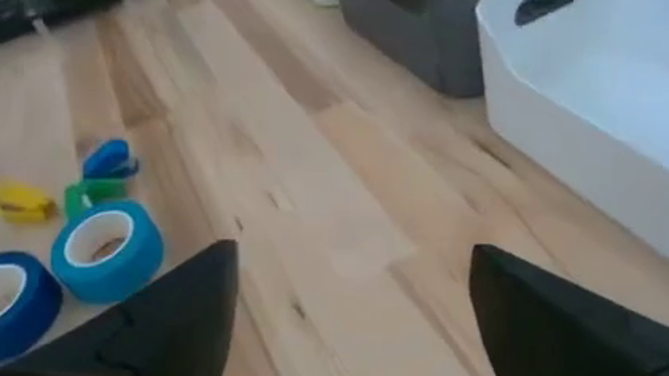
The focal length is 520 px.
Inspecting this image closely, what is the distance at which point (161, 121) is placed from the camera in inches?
16.59

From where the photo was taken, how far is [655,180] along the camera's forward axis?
9.43 inches

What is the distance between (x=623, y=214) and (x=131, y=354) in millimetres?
272

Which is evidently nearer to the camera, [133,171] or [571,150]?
[571,150]

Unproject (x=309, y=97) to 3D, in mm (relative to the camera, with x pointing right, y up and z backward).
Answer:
(-20, 72, -411)

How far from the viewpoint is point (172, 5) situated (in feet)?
1.909

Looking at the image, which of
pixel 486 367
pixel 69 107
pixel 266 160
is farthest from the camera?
pixel 69 107

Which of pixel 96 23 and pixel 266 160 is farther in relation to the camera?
pixel 96 23

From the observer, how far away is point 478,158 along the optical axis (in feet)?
1.095

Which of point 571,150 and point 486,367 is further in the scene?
point 571,150

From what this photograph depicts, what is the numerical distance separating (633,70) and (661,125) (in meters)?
0.057

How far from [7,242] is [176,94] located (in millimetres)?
179

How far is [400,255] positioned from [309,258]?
0.169 feet

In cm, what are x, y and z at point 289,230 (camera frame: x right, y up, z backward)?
(-2.8, -2.6, -31.8)

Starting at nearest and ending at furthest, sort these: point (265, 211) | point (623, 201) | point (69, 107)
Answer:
point (623, 201)
point (265, 211)
point (69, 107)

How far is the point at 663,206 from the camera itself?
24.4 cm

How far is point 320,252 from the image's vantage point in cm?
30.2

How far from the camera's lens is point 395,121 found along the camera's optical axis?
37.3 cm

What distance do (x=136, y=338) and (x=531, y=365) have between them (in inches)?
2.34

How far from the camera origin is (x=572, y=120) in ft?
0.882

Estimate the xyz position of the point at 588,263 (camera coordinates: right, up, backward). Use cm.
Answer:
(12.8, -3.8, -27.0)

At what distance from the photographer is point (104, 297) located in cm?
29.3

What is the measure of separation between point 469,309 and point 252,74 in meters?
0.283
